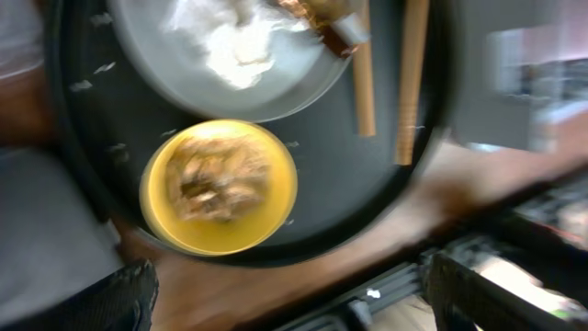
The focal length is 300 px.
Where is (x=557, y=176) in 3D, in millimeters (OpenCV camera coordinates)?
(394, 16, 442)

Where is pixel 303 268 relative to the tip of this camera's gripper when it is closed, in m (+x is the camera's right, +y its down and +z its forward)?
(0.012, 0.091, 0.269)

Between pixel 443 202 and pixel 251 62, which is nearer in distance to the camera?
pixel 251 62

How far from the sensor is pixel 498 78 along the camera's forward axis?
27.6cm

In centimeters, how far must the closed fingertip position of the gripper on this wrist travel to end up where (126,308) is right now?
4.7

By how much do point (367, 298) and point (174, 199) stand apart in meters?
0.286

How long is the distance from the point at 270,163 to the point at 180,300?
0.194 meters

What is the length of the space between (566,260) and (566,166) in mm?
181

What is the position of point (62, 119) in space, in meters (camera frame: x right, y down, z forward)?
(-0.181, -0.036, 0.230)

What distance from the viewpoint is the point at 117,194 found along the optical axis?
0.264 meters

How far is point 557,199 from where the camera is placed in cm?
42.1

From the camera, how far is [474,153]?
38.1 centimetres

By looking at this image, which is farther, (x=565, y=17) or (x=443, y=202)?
(x=443, y=202)

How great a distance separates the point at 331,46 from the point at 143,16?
0.487ft

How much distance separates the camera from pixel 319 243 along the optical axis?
1.141 ft

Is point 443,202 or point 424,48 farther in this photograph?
point 443,202

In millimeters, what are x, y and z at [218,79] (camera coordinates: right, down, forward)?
(-63, -72, 247)

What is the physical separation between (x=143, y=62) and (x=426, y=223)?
373 mm

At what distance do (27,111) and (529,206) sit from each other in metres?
0.585

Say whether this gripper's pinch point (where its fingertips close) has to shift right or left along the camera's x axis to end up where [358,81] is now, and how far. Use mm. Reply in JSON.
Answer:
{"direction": "right", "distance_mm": 64}

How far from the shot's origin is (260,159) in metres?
0.275

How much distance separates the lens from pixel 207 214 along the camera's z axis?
275 mm

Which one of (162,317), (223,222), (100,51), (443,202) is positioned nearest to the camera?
(100,51)

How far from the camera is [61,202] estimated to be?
0.788 ft

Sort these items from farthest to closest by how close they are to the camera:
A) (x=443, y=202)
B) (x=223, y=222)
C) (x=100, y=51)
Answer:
(x=443, y=202)
(x=223, y=222)
(x=100, y=51)

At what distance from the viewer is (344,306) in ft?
1.280

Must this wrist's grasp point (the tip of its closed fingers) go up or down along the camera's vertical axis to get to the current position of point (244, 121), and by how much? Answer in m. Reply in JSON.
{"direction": "up", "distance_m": 0.073}
